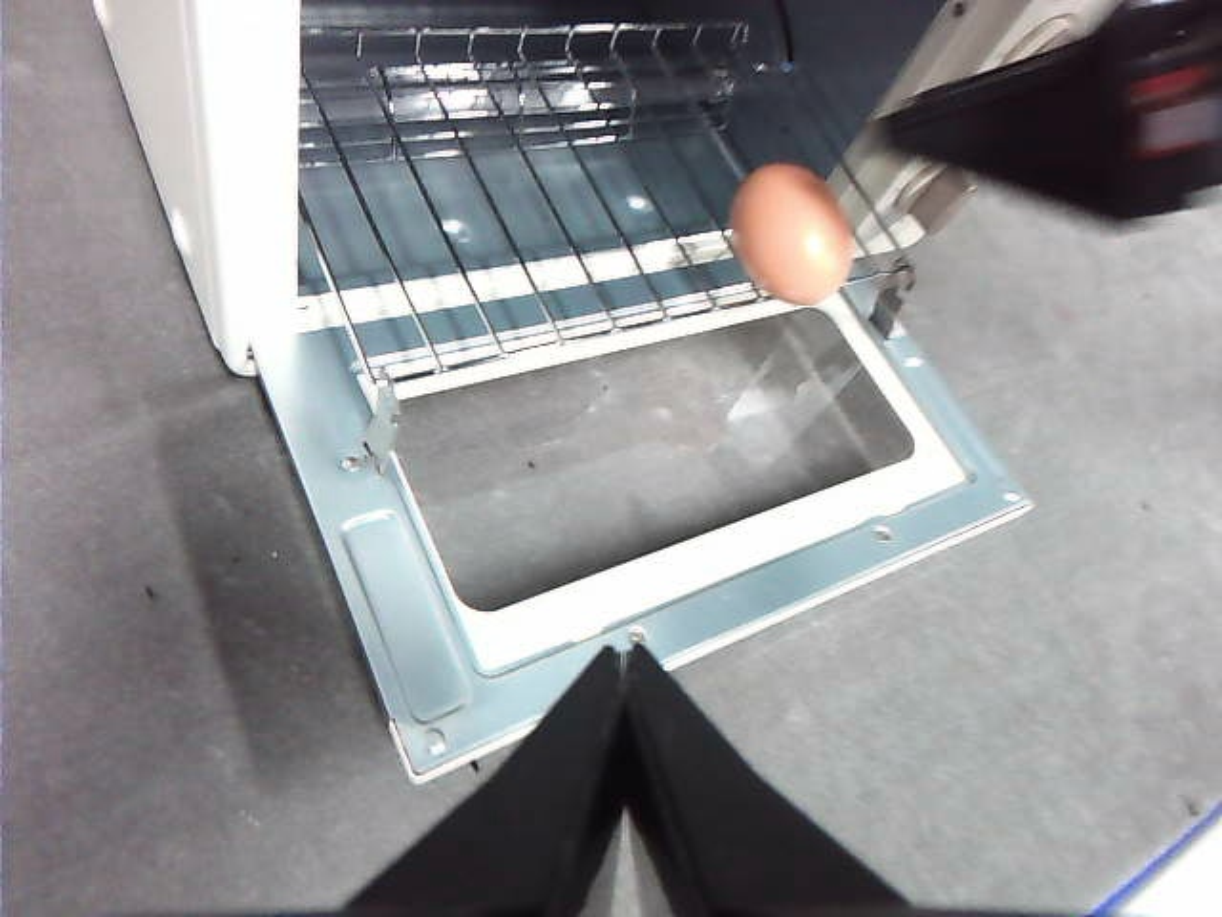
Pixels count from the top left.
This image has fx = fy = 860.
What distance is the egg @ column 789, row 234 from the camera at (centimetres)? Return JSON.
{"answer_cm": 31.1}
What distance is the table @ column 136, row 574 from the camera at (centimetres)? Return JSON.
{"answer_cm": 29.8}
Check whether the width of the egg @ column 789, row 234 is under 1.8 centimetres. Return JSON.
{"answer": false}
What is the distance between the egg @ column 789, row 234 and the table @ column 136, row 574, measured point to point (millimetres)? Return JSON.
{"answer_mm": 256}
